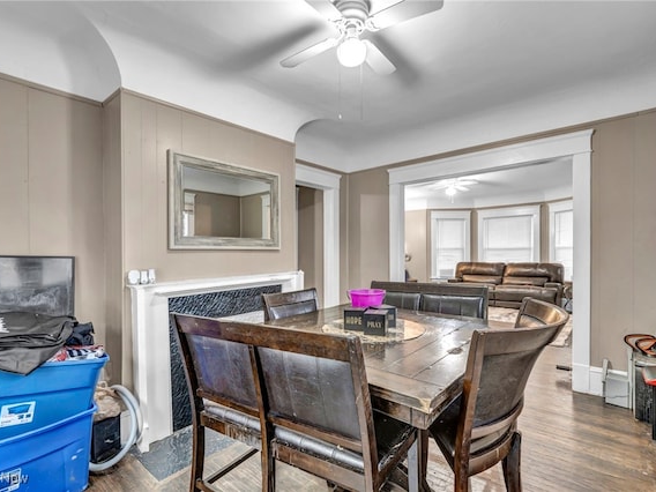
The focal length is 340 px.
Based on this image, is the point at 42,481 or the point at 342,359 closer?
the point at 342,359

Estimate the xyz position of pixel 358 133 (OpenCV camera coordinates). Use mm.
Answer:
(354, -1291, 3852)

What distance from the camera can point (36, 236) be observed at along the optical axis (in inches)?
82.5

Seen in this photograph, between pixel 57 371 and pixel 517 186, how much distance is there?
751 cm

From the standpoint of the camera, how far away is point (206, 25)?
2039 millimetres

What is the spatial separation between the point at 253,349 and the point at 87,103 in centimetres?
224

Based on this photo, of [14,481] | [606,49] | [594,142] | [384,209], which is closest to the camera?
[14,481]

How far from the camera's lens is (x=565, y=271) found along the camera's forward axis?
7.02 meters

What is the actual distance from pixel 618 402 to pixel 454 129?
9.04ft

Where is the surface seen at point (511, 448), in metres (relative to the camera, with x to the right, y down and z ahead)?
(0.71, 0.79, 1.30)

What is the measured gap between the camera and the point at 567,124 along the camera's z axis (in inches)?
114

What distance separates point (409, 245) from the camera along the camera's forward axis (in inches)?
348

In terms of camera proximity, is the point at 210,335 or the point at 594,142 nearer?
the point at 210,335

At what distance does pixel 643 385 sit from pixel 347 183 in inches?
135

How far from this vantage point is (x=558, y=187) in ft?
22.6

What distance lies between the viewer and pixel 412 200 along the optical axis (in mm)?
8323

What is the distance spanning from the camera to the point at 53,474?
5.29 ft

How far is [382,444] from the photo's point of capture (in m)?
1.16

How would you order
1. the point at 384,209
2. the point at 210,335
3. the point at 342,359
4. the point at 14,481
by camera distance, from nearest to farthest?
the point at 342,359 → the point at 210,335 → the point at 14,481 → the point at 384,209

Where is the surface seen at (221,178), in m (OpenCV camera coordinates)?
(-0.85, -0.54, 2.69)

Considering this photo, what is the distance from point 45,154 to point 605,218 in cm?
413

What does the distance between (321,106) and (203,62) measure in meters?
1.11
